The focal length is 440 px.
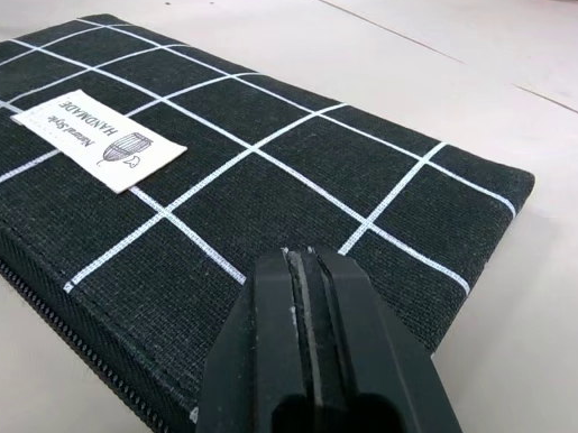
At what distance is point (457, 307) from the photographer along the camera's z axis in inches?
4.24

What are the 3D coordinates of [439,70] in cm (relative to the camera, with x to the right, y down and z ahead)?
(8.4, -8.2, 25.4)

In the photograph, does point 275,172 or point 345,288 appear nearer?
point 345,288

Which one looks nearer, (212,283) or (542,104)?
(212,283)

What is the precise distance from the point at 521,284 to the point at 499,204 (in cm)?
2.8

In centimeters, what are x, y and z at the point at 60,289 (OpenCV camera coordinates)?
(-5.2, 1.7, 9.7)

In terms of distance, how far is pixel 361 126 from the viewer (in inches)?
6.26

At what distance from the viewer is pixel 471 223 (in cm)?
12.8

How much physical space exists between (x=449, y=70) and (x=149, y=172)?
0.634 feet

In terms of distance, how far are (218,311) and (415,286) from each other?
4.8 centimetres

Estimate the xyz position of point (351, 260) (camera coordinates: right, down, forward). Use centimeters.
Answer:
(1.2, 0.9, 8.9)

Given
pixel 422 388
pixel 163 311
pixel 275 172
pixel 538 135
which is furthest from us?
pixel 538 135

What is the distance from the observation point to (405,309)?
0.103 meters

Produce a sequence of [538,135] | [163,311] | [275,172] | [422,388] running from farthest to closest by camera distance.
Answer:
[538,135]
[275,172]
[163,311]
[422,388]

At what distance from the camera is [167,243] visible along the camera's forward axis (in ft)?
0.360

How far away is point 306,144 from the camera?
0.147 metres

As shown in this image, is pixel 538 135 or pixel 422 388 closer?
pixel 422 388

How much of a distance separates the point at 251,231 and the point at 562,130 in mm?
176

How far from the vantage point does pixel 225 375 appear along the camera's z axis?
60 millimetres

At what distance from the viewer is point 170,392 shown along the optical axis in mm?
80

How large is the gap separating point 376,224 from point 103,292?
2.80 inches

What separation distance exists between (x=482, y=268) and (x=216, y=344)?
0.083 meters

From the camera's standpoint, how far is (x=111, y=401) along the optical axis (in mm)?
98
